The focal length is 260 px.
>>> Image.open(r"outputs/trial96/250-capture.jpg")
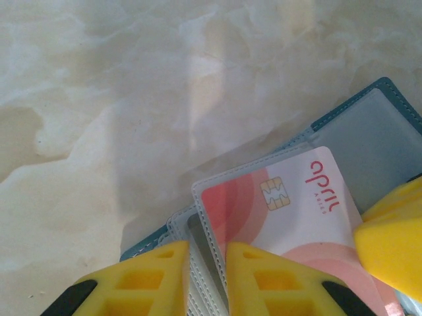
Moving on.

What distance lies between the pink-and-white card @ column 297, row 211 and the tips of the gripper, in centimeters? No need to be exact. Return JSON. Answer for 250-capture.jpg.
{"answer_cm": 4}
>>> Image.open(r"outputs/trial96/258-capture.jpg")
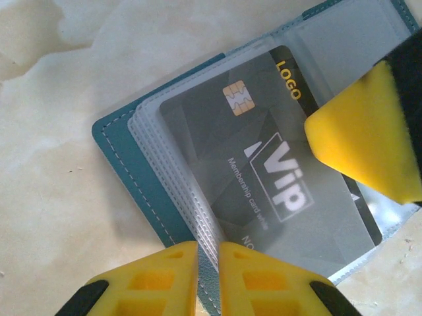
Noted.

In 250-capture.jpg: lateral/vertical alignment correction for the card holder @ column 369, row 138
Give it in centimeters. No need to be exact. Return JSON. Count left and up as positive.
{"left_cm": -8, "up_cm": 3}
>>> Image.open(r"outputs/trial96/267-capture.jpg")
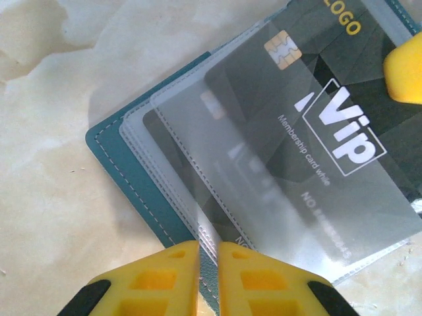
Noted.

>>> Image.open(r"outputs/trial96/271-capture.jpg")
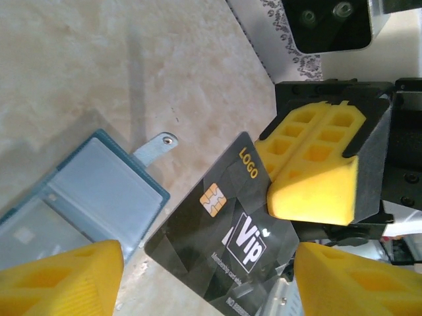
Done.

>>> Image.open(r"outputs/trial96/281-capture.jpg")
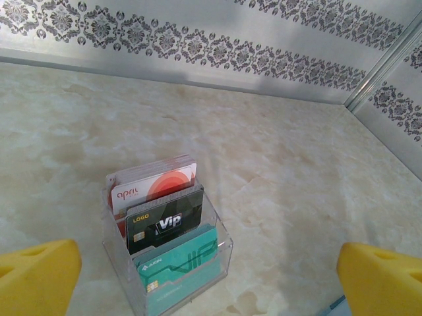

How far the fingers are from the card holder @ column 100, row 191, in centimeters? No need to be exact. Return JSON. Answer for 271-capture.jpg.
{"answer_cm": 17}
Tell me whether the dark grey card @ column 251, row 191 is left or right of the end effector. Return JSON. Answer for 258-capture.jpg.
{"answer": "right"}
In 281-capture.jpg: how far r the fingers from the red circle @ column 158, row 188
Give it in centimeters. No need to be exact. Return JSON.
{"answer_cm": 17}
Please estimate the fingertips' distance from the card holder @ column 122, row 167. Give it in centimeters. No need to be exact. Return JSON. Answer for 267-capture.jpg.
{"answer_cm": 4}
